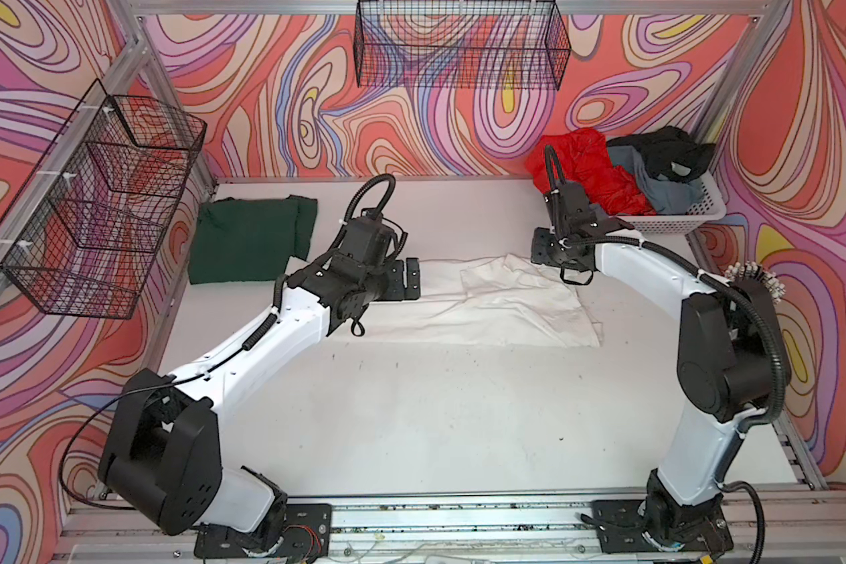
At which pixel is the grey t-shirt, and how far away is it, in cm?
(664, 195), 107.6 cm
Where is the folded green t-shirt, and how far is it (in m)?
(226, 245), 1.087 m
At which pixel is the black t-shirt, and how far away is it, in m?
(672, 155), 1.135 m
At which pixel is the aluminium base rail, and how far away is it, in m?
(839, 556), 0.728 m
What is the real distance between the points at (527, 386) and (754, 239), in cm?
55.7
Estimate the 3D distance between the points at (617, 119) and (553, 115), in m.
0.16
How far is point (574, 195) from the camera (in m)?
0.78
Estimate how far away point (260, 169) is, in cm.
126.3
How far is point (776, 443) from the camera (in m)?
0.84
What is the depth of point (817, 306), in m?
0.83
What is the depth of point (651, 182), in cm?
108.9
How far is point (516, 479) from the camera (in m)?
0.80
